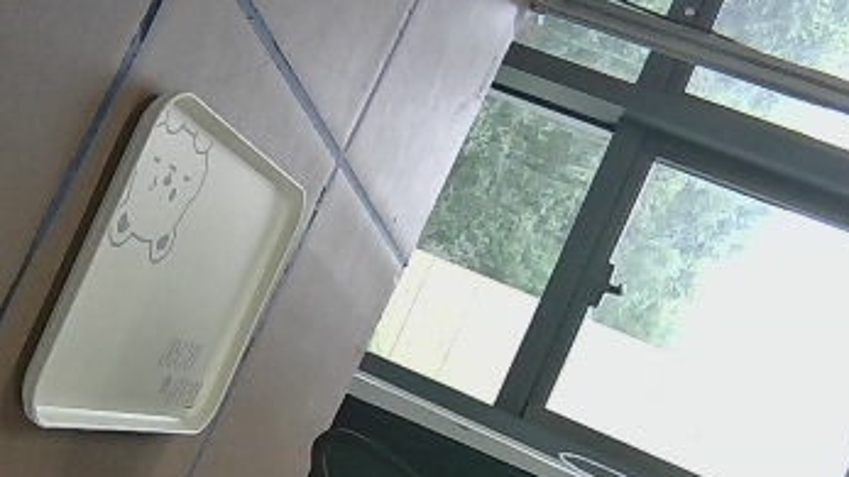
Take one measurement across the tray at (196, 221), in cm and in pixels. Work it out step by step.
Actual size ≈ 22.3 cm
Edge pixels: (104, 430), (238, 133)
Size in pixels = √((238 - 104)² + (430 - 133)²) = 326 px
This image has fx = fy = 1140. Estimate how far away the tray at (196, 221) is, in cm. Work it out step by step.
Depth = focal length × actual size / size in pixels = 1140 × 22.3 / 326 = 78.0 cm
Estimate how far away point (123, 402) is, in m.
0.803
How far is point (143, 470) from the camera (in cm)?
88.9
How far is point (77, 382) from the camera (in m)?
0.723
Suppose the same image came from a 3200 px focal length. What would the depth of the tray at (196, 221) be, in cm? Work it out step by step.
Depth = focal length × actual size / size in pixels = 3200 × 22.3 / 326 = 218.9 cm
